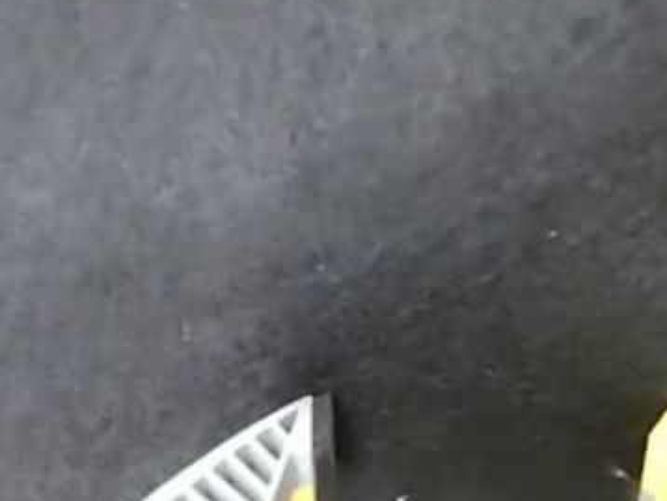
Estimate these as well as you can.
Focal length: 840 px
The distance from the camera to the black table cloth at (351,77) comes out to 133mm.
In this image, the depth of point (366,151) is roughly 135mm.
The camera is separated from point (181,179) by 140mm.
